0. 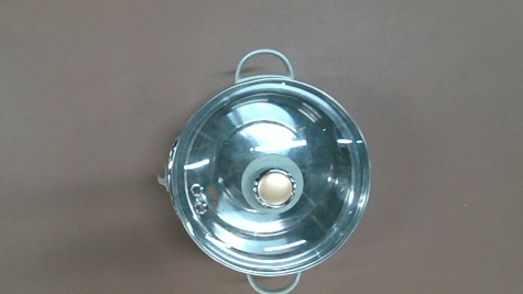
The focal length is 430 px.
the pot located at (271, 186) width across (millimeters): 243
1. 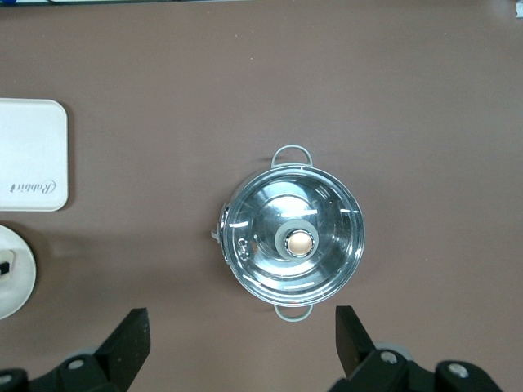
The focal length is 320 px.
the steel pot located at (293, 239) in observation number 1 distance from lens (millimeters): 486
